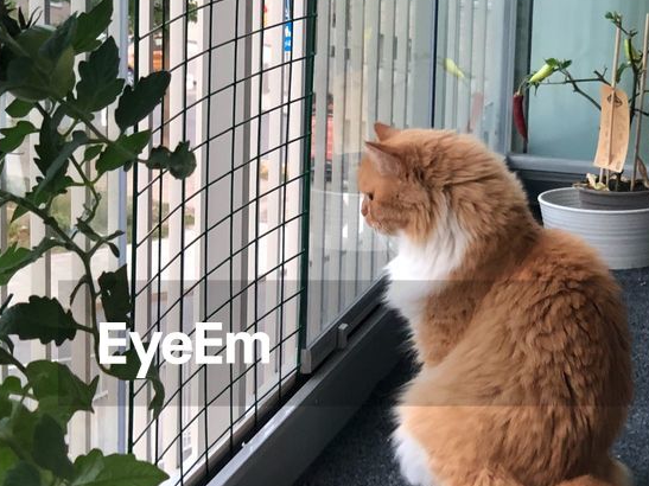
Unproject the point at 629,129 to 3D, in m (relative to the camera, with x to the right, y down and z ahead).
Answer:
(0.73, -0.27, 3.71)

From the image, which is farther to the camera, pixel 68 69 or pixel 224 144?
pixel 224 144

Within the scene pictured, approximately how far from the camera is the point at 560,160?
4.20 m

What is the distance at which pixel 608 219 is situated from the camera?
3668 mm

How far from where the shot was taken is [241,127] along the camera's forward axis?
2.20 meters

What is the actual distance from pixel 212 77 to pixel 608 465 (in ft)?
2.65

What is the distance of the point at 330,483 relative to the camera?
2.44 metres

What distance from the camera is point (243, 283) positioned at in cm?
226

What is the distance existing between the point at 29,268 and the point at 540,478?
908mm

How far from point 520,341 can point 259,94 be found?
527 millimetres

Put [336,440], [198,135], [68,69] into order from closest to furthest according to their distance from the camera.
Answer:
[68,69], [198,135], [336,440]

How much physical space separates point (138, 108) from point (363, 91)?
6.52 feet

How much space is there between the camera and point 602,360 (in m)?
2.22

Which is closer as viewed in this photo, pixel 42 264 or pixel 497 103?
pixel 42 264

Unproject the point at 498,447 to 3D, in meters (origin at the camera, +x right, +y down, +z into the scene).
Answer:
(0.25, 0.29, 2.20)

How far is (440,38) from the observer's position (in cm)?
348

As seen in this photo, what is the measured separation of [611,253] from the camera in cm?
368

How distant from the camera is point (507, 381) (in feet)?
7.23

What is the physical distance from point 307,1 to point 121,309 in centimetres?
150

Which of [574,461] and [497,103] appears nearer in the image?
[574,461]

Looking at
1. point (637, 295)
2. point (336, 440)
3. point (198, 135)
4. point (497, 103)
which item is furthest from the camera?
point (497, 103)

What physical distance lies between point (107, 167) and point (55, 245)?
6 cm

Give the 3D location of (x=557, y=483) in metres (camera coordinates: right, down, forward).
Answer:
(0.33, 0.34, 2.18)
